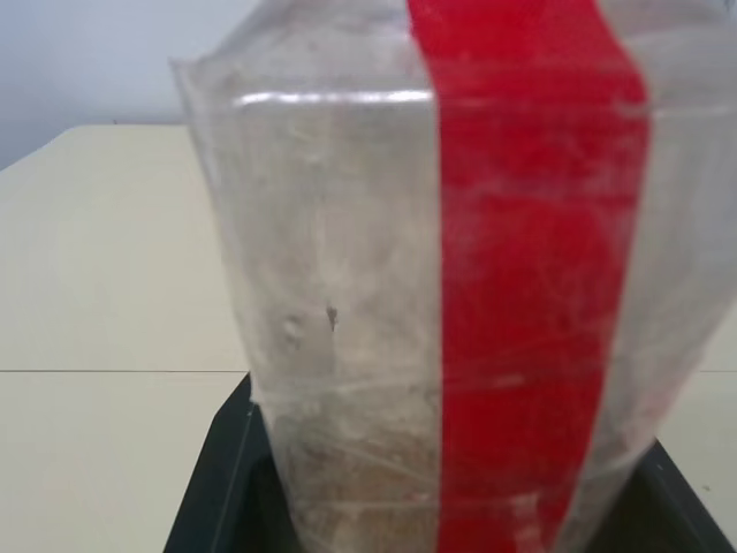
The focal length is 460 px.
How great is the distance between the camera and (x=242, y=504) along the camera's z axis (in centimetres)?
5.7

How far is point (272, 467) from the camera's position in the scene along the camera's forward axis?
0.063m

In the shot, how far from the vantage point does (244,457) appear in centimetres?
6.2

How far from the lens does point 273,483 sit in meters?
0.062

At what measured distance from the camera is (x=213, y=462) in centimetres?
6.2

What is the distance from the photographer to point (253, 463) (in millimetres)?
62

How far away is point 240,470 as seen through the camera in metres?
0.061

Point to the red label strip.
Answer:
(533,264)

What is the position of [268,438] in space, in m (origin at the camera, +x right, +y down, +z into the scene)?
(-0.014, 0.023, 0.065)

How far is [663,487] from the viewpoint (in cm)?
6.3
